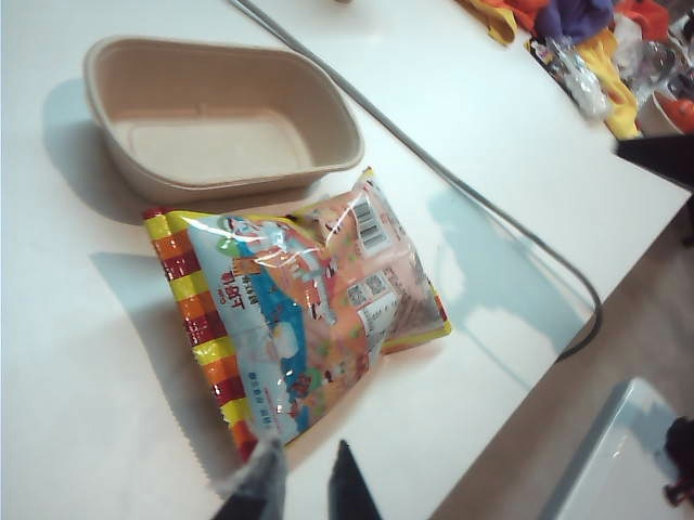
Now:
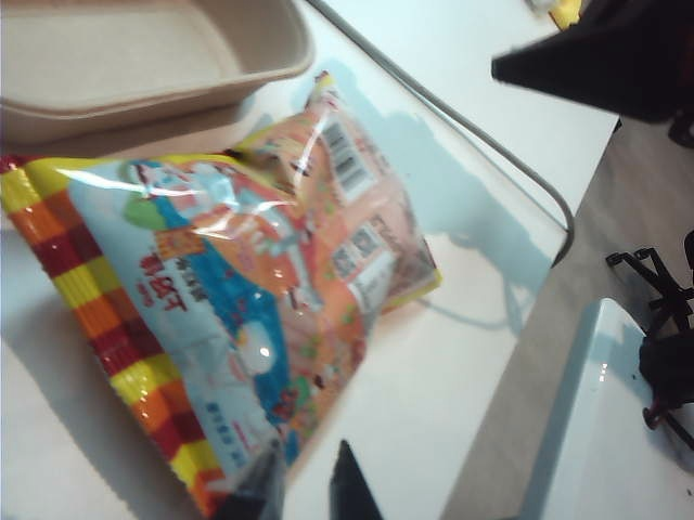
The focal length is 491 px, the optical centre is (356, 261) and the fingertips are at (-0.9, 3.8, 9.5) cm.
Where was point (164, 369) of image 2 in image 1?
[226, 347]
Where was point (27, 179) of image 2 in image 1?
[166, 221]
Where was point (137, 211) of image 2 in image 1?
[224, 245]
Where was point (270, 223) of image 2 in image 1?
[305, 260]
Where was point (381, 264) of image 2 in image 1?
[386, 301]
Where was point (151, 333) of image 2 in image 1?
[221, 321]
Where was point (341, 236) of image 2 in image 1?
[357, 277]
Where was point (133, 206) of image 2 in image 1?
[223, 242]
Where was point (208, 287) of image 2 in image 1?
[260, 296]
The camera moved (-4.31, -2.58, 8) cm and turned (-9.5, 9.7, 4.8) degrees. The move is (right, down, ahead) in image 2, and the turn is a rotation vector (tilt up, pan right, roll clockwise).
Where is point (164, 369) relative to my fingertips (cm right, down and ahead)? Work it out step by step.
Match in image 1: (226, 347)
Lens distortion: small
Corrected for the turn = (226, 347) rotated by (9.5, -9.7, -4.8) degrees = (140, 282)
Shift in y = 282 − 369 = -87 px
Pixels from centre = 282 − 261 = 21 px
Depth = (focal length × move down − pixels from centre × move ahead) / shift = (491 × (-2.58) − 21 × 8) / (-87) = (-1266.78 − 168) / (-87) = -1434.78 / (-87) = 16.5 cm
Right of the camera = (x − centre x) × depth / focal length = (164 − 356) × 16.5 / 491 = -6.5 cm
Down from the camera = (y − centre y) × depth / focal length = (369 − 261) × 16.5 / 491 = 3.6 cm
Offset = (right, down, depth) − fingertips = (-6.5, 3.6, 16.5) − (-0.9, 3.8, 9.5) = (-5.6, -0.2, 7.0) cm
Would closing now pinch that exact spot? no
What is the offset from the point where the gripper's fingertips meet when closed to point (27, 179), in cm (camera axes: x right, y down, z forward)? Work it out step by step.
Match in image 1: (166, 221)
Lens distortion: small
Corrected for the turn = (166, 221) rotated by (9.5, -9.7, -4.8) degrees = (49, 152)
Shift in y = 152 − 179 = -27 px
Pixels from centre = 152 − 261 = -109 px
Depth = (focal length × move down − pixels from centre × move ahead) / shift = (491 × (-2.58) − (-109) × 8) / (-27) = (-1266.78 − (-872)) / (-27) = -394.78 / (-27) = 14.6 cm
Right of the camera = (x − centre x) × depth / focal length = (27 − 356) × 14.6 / 491 = -9.8 cm
Down from the camera = (y − centre y) × depth / focal length = (179 − 261) × 14.6 / 491 = -2.4 cm
Offset = (right, down, depth) − fingertips = (-9.8, -2.4, 14.6) − (-0.9, 3.8, 9.5) = (-8.9, -6.2, 5.1) cm
Would closing now pinch that exact spot? no
